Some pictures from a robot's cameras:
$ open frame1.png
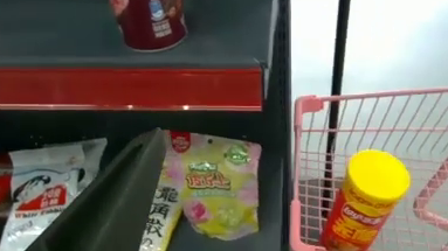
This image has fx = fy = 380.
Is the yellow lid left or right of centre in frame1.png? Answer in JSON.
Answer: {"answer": "right"}
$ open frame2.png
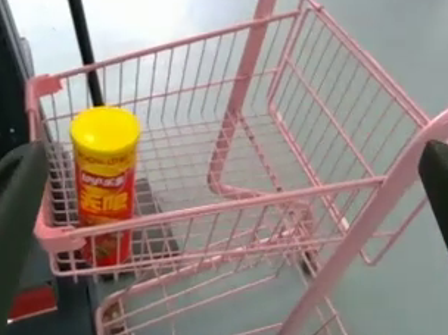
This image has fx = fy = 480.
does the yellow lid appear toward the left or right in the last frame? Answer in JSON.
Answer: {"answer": "left"}
